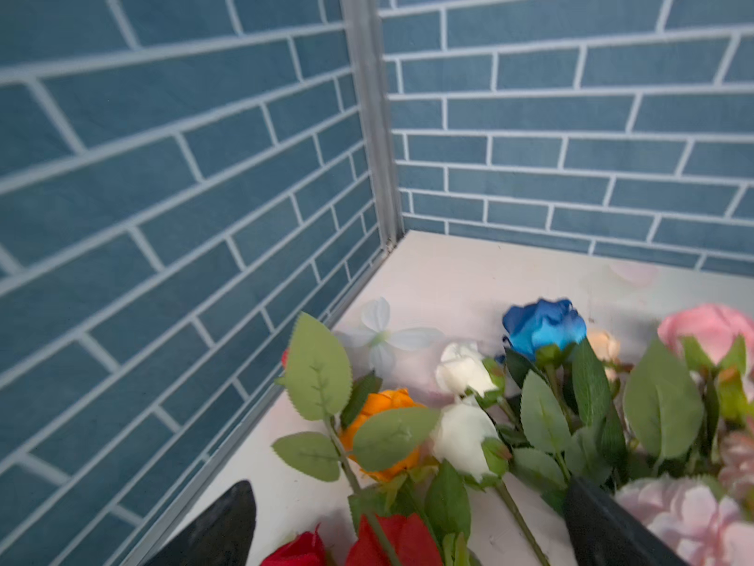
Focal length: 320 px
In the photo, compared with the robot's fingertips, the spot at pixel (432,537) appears lower.
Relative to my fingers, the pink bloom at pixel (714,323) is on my right.
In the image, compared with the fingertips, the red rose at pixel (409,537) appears lower.
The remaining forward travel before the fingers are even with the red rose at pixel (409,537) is 4.5 cm.
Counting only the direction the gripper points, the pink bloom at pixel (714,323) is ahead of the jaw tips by 14.5 cm.
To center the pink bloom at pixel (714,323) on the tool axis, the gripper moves 23.1 cm right and 3.3 cm down.
